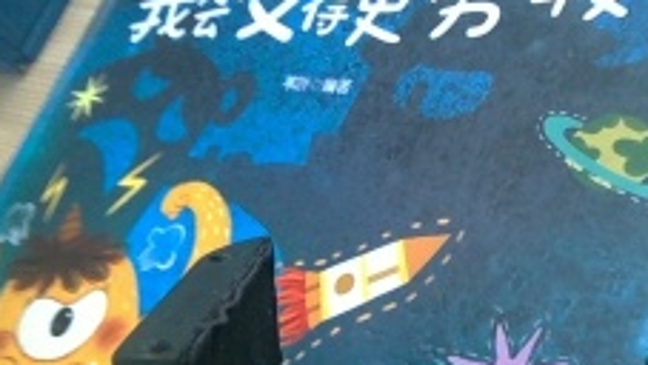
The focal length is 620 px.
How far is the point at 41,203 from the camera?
20.9 cm

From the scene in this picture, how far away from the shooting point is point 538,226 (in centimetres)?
10.2

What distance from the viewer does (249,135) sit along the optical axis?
17.5 cm

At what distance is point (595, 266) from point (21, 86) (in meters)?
0.251

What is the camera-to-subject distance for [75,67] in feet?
0.777

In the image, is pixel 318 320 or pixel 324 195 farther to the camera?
pixel 324 195

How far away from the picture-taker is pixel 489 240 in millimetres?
107

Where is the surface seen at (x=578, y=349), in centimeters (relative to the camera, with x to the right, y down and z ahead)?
(3.8, 2.5, 8.7)

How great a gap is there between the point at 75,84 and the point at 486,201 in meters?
0.168

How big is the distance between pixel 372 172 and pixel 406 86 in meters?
0.025

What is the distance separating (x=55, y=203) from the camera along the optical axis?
205mm

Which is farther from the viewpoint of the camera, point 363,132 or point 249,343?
point 363,132

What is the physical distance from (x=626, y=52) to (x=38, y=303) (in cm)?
16.7

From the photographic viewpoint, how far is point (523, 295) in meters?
0.096

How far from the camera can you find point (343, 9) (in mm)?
180

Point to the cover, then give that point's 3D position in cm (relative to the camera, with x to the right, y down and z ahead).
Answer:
(429, 141), at (2.3, -0.9, 13.5)

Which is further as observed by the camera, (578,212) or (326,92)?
(326,92)

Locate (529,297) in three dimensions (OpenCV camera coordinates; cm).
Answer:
(3.3, 1.8, 9.5)
